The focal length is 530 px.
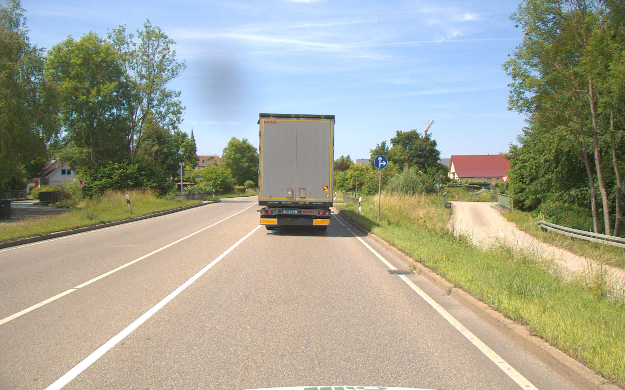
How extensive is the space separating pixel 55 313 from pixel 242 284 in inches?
114

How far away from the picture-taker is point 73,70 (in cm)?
4171

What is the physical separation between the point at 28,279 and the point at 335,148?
1049 cm

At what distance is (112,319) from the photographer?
6125 mm

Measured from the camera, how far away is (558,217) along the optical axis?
26618 mm

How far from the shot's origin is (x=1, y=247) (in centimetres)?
1316

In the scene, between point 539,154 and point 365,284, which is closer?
point 365,284

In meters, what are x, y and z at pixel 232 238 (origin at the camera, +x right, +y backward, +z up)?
(-2.68, -16.52, -1.41)

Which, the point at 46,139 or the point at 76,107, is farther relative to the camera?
the point at 76,107

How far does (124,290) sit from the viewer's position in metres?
7.95

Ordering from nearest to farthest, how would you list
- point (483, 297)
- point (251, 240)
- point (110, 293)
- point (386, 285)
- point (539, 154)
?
1. point (483, 297)
2. point (110, 293)
3. point (386, 285)
4. point (251, 240)
5. point (539, 154)

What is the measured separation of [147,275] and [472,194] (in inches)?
2575

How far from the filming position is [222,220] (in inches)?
1012

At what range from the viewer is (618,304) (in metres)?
6.67

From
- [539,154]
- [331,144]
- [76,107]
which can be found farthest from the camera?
[76,107]

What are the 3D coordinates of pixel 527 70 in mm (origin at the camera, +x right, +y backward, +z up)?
(10395, -26007, 5761)

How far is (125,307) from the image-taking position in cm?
677

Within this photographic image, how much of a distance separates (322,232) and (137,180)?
2687 centimetres

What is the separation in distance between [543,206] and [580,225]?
5.47m

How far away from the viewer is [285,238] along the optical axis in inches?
657

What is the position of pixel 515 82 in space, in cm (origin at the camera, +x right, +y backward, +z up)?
(1010, -2679, 535)

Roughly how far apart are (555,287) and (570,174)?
27521 mm

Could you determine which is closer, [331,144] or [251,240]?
[251,240]
